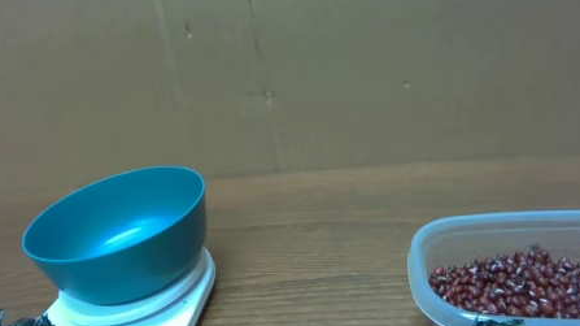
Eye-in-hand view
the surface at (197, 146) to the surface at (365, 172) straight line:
10 inches
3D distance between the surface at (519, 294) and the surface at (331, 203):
11 inches
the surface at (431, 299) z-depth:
10 inches
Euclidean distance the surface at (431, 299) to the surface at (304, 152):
16 inches
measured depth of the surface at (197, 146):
26 inches
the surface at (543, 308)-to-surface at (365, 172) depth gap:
14 inches
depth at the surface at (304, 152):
25 inches
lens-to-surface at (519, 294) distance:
11 inches
